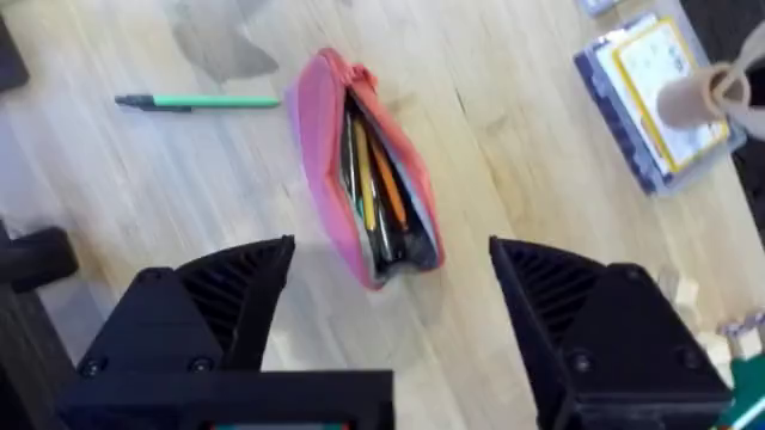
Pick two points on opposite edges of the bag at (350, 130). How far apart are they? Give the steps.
Physical size ≈ 21.4 cm
Endpoints: (321, 51), (400, 267)
Size in pixels = √((400 - 321)² + (267 - 51)²) = 230 px
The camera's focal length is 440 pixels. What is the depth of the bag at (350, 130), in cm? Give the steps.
Distance from the camera = focal length × physical size / size in pixels = 440 × 21.4 / 230 = 40.9 cm
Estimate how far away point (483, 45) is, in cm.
48.8
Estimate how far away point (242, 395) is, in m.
0.10
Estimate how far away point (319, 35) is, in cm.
45.1
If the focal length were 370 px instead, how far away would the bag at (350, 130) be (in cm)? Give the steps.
Distance from the camera = focal length × physical size / size in pixels = 370 × 21.4 / 230 = 34.4 cm
